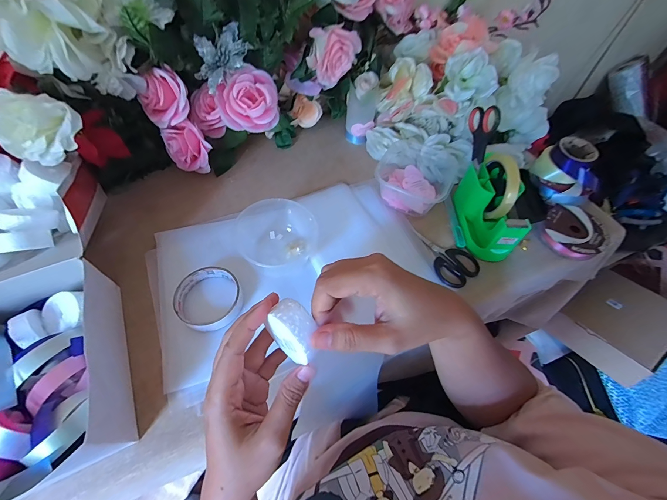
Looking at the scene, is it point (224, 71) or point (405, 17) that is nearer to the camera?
point (224, 71)

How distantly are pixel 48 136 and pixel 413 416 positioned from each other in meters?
0.543

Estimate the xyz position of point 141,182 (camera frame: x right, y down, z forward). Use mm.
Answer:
(-337, -118, 520)

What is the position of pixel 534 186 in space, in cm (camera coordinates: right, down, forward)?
(33.6, -10.6, 49.5)

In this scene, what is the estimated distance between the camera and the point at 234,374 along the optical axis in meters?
0.209

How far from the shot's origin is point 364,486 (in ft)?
0.917

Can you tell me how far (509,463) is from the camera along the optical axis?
9.39 inches

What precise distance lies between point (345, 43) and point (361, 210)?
9.44 inches

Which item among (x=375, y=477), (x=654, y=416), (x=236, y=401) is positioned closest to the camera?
(x=236, y=401)

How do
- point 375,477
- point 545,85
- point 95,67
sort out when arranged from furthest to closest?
point 545,85
point 95,67
point 375,477

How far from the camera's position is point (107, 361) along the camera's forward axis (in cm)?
31.3

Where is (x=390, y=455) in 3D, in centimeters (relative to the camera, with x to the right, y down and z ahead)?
(5.9, 20.9, 30.2)

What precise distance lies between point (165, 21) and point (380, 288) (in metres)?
0.397

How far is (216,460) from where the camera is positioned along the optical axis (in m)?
0.205

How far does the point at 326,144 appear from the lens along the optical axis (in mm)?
589

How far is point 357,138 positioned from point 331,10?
0.219m

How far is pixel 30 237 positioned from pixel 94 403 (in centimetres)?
21.6

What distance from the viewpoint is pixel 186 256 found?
1.406 feet

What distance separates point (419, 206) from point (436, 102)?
193 mm

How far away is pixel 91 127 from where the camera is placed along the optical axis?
41.3cm

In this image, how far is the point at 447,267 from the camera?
1.445ft

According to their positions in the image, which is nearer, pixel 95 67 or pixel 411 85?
pixel 95 67

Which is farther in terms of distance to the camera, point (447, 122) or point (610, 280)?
point (610, 280)
